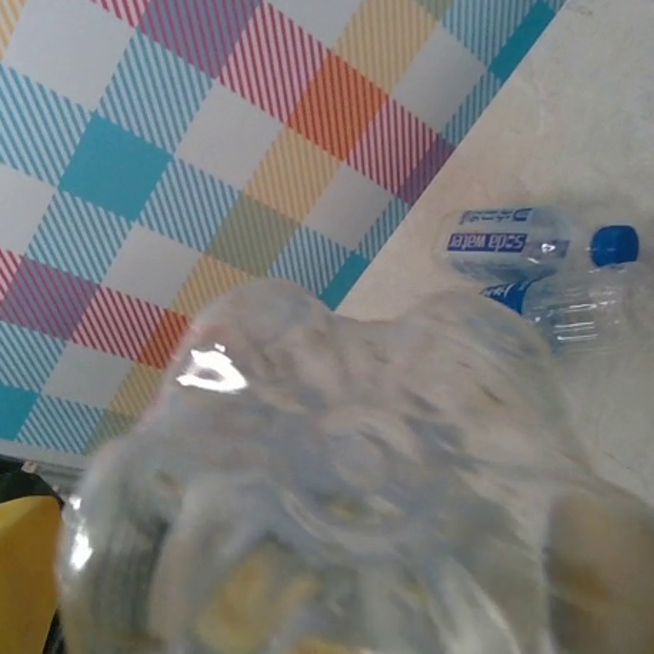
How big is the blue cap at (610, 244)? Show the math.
Physical size: about 3.3 cm
Endpoints: (590, 248), (638, 240)
Size in the image = sqrt((638 - 590)^2 + (248 - 240)^2) = 49 px
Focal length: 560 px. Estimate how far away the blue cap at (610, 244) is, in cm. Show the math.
Depth = focal length * physical size / size in the image = 560 * 3.3 / 49 = 37.7 cm
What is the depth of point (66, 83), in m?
0.519
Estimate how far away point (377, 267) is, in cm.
65.3
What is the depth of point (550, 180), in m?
0.500
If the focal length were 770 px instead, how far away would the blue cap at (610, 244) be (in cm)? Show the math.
Depth = focal length * physical size / size in the image = 770 * 3.3 / 49 = 51.9 cm
